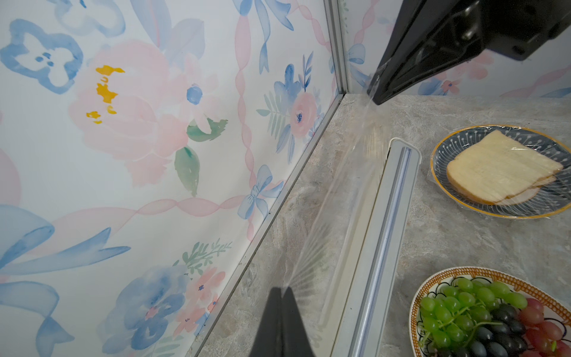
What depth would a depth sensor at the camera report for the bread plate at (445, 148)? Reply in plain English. Close to 17.5 inches.
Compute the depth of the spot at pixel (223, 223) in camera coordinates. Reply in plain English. Maybe 18.1 inches.
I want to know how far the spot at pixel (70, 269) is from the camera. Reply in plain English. Estimated at 10.5 inches.
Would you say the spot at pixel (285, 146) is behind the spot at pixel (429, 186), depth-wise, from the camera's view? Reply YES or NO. YES
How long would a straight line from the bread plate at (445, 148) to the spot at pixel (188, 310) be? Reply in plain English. I get 25.8 inches.
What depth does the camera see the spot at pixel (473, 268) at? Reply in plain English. About 12.4 inches from the camera.
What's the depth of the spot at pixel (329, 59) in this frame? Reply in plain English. It's roughly 25.9 inches from the lens.
